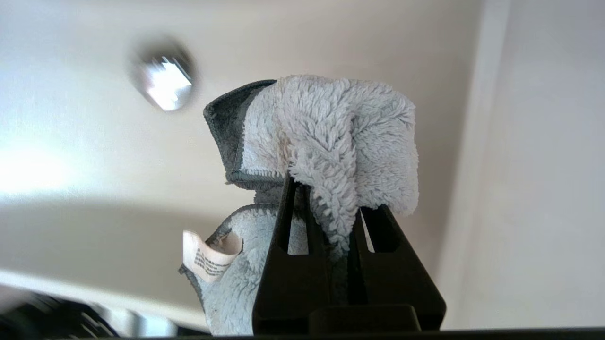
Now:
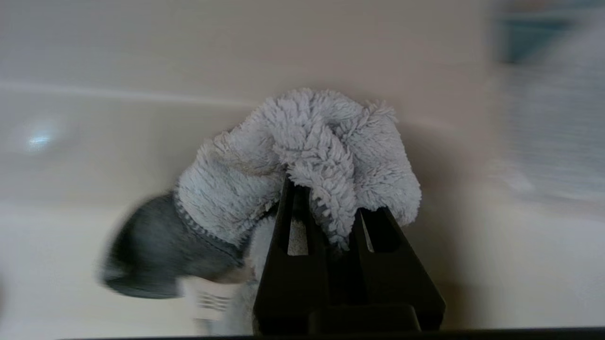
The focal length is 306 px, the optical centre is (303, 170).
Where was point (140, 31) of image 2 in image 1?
out of view
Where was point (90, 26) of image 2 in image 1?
out of view
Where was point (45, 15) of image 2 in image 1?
out of view
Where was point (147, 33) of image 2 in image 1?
out of view
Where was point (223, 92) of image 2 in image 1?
out of view
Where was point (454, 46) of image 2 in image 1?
out of view
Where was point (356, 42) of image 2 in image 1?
out of view
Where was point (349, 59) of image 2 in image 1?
out of view
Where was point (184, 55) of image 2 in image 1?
out of view
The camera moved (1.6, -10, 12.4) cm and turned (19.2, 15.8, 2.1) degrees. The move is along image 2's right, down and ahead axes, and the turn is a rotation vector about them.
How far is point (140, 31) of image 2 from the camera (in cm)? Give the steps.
In image 1: out of view, so can't triangulate
Estimated depth ~ 10.9 cm
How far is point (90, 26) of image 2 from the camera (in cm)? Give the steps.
In image 1: out of view, so can't triangulate
Estimated depth ~ 10.8 cm
